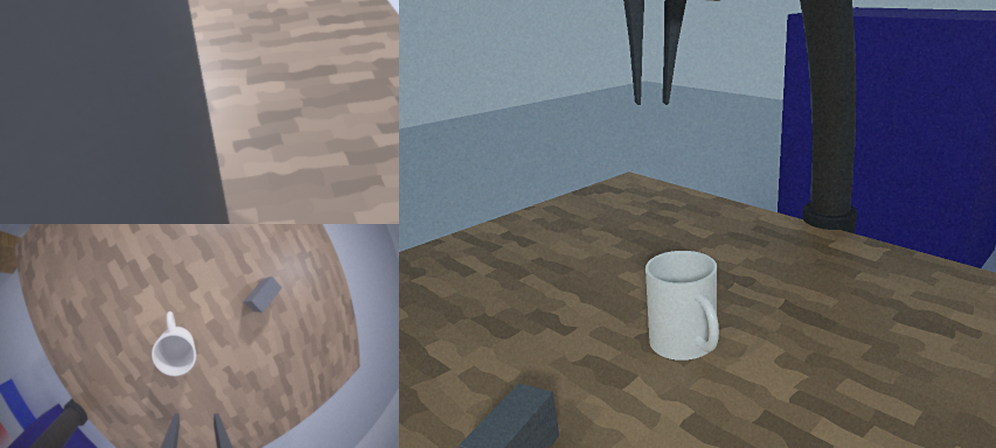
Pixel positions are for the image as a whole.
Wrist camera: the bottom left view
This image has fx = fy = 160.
<question>I'm teleoperating. How do I nudge the gripper in its own frame to get to the block @ 262,294, in centimeters? Tell me briefly.</question>
<answer>That's 14.0 cm right, 11.2 cm up and 23.1 cm forward.</answer>
